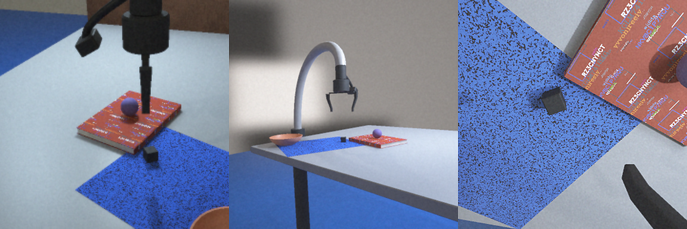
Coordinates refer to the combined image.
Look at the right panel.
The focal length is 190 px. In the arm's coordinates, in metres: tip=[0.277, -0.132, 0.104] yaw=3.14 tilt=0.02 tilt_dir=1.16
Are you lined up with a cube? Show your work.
Cube: pixel (554, 101)
Going straight down, the gripper lands at: (547, 88)
Error right in the picture ≈ 0.009 m
Error up in the picture ≈ -0.008 m
Picture right, in the arm's axes = (cos(yaw), sin(yaw)) = (cos(3.14), sin(3.14)) = (-1.000, 0.002)
Picture up, in the arm's axes = (-sin(yaw), cos(yaw)) = (-0.002, -1.000)
Move = error right · picture right + error up · picture up = 0.009 · (-1.000, 0.002) + (-0.008) · (-0.002, -1.000) = (-0.009, 0.008) m
Target = tip + move = (0.277, -0.132) + (-0.009, 0.008) = (0.268, -0.124) m
Distance to move = √((-0.009)² + 0.008²) = 0.012 m
Lined up (within 0.02 m)? 0.012 < 0.02, so yes
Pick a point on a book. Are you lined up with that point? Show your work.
Book: pixel (652, 53)
Going straight down, the gripper lands at: (547, 88)
Error right in the picture ≈ 0.115 m
Error up in the picture ≈ 0.045 m
Picture right, in the arm's axes = (cos(yaw), sin(yaw)) = (cos(3.14), sin(3.14)) = (-1.000, 0.002)
Picture up, in the arm's axes = (-sin(yaw), cos(yaw)) = (-0.002, -1.000)
Move = error right · picture right + error up · picture up = 0.115 · (-1.000, 0.002) + 0.045 · (-0.002, -1.000) = (-0.115, -0.045) m
Target = tip + move = (0.277, -0.132) + (-0.115, -0.045) = (0.162, -0.177) m
Distance to move = √((-0.115)² + (-0.045)²) = 0.123 m
Lined up (within 0.02 m)? 0.123 ≥ 0.02, so no
